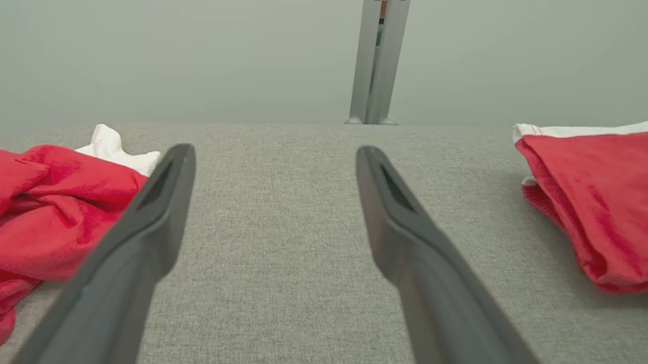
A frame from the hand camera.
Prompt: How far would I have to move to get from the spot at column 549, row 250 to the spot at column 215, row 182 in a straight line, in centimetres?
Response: They're about 25.7 centimetres apart.

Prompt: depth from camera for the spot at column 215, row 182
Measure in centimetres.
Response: I'd estimate 34.2 centimetres.

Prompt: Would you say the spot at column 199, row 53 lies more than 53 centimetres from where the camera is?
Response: Yes

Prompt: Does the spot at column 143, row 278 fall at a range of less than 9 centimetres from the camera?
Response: Yes

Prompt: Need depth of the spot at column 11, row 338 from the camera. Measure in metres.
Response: It's about 0.207 metres away.

